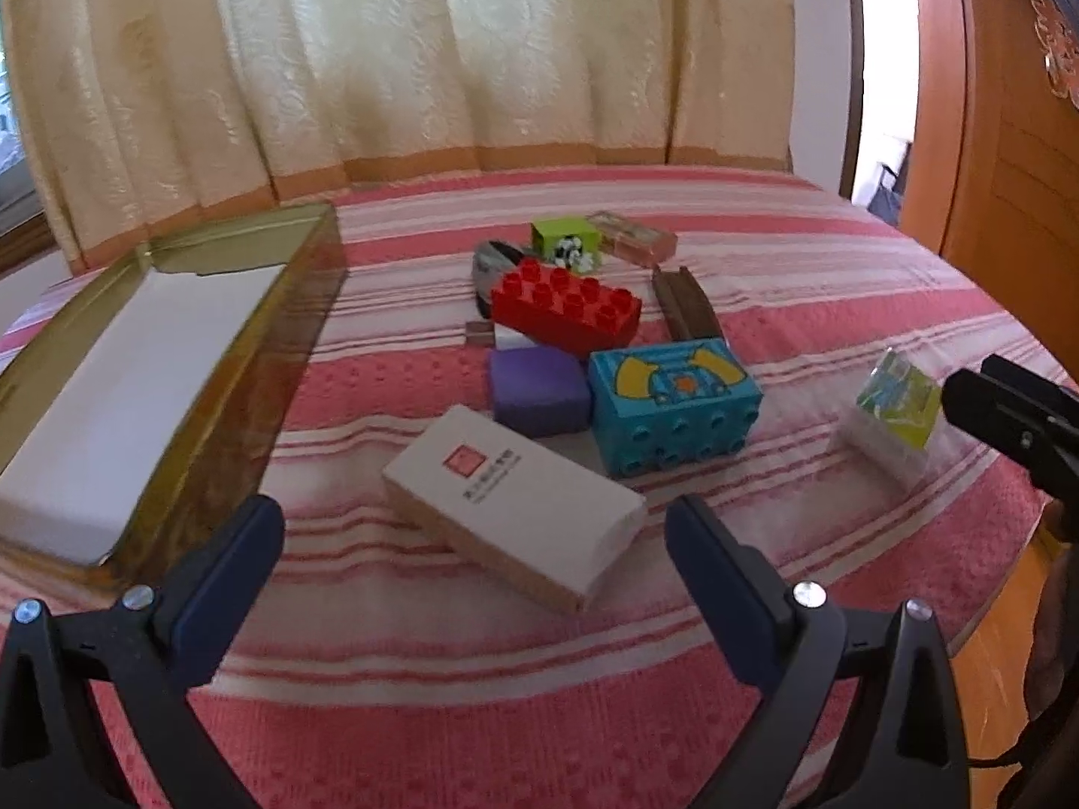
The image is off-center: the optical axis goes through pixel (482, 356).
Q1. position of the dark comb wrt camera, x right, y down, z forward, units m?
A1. [0.119, -0.035, 0.234]

